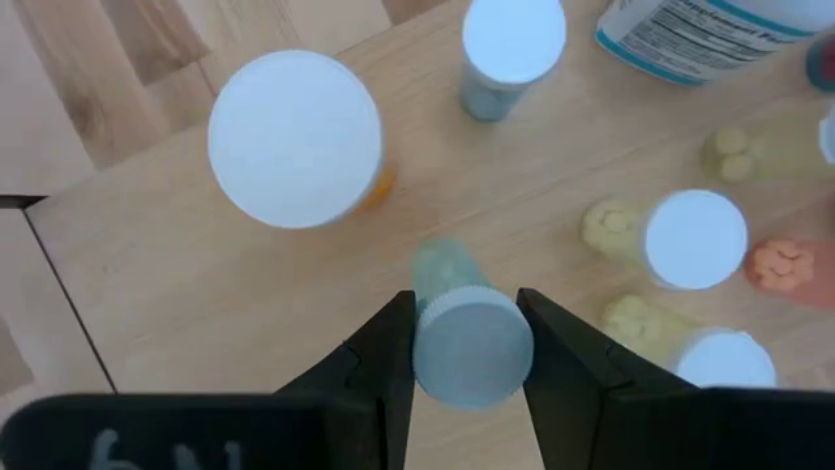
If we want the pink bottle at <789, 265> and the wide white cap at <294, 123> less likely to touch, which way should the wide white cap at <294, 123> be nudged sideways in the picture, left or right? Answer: left
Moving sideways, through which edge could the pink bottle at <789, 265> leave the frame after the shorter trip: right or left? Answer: right
